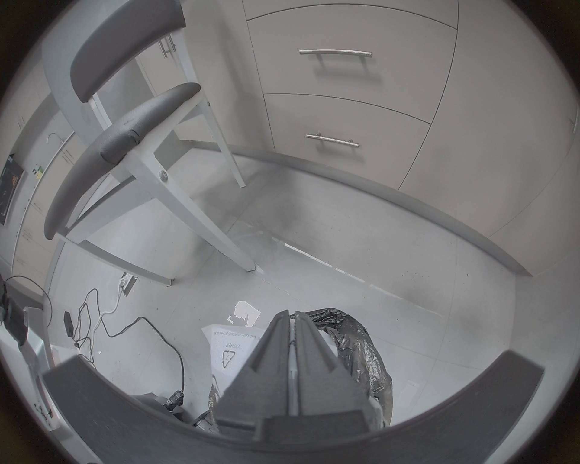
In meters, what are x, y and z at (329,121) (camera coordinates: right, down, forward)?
(0.107, -0.300, 0.364)

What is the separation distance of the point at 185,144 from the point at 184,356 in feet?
3.919

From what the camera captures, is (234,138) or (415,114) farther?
(234,138)

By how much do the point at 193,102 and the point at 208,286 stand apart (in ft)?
1.665

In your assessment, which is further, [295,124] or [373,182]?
[373,182]

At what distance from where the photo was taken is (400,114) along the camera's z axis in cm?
25.1

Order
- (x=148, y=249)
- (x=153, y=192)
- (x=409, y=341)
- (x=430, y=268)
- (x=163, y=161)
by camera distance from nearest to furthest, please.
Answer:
(x=153, y=192), (x=409, y=341), (x=430, y=268), (x=148, y=249), (x=163, y=161)

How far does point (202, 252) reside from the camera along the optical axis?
52.2 centimetres

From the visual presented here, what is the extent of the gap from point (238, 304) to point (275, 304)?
112 millimetres

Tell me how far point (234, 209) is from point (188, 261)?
0.264 meters

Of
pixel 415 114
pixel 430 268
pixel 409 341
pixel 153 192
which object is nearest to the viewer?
pixel 153 192

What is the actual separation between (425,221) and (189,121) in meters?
1.179

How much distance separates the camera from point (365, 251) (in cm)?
45.7

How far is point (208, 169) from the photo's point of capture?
2.519 feet

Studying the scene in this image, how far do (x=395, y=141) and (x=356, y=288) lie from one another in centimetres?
40.5

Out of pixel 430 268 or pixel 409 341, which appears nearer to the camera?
pixel 409 341

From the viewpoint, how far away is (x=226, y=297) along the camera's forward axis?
43.8cm

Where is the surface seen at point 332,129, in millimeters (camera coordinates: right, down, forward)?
(119, -285, 380)

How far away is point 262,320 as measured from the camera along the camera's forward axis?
0.398 metres

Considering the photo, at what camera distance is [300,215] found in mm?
549

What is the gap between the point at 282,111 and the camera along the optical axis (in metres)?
0.404

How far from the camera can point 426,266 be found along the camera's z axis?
1.317ft

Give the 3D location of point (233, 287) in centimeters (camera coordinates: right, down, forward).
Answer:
(-17.1, 17.0, 45.1)
